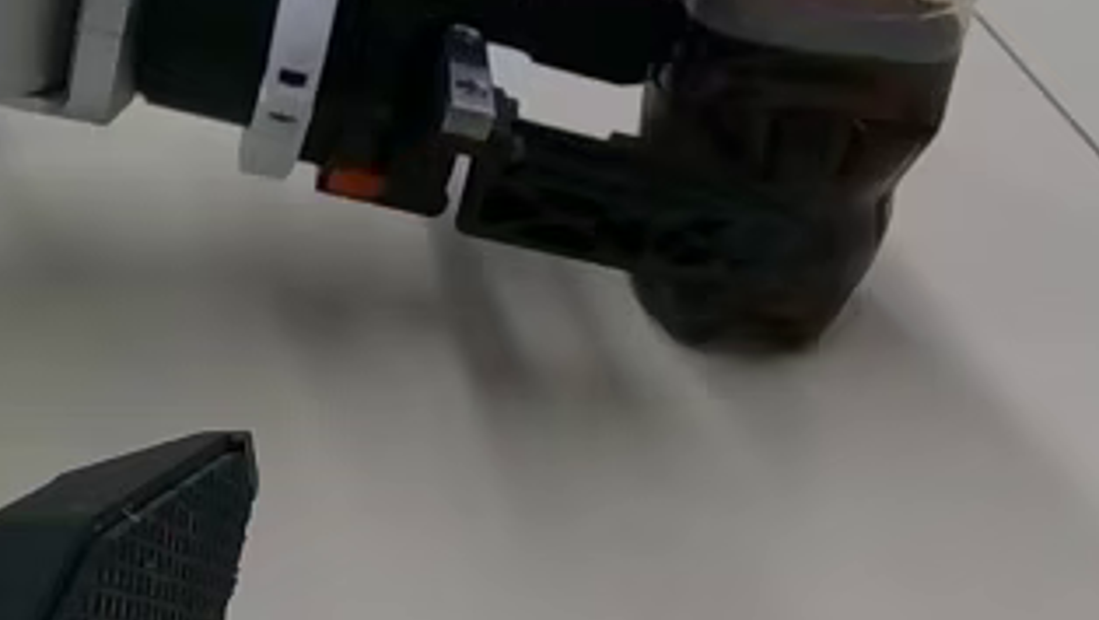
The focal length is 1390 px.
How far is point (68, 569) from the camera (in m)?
0.072
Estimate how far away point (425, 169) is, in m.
0.291
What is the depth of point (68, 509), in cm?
7.9
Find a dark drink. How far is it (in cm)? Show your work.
Location: (810, 82)
Edge pixels: (645, 113), (890, 195)
Apparent span = sqrt((890 - 645)**2 + (195 - 113)**2) = 258 px
True span ~ 6.0 cm
Depth = focal length * true span / apparent span = 1390 * 6.0 / 258 = 32.3 cm
